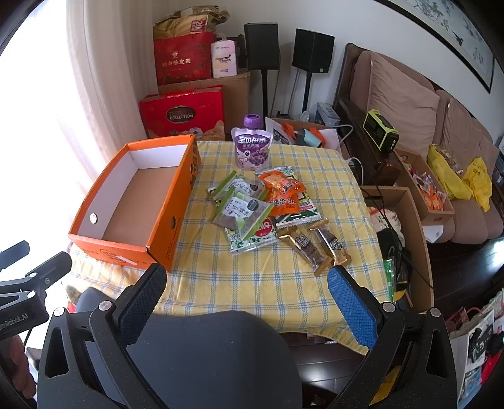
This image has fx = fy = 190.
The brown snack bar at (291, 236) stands 2 cm high.
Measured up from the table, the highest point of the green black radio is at 7 cm.
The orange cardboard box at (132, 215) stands 8 cm high.
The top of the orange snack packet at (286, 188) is 3 cm above the table.
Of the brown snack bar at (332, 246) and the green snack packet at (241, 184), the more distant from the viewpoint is the green snack packet.
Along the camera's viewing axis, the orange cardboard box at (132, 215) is 32 cm out.
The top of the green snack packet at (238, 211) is 5 cm above the table.
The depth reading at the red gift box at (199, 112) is 63 cm.
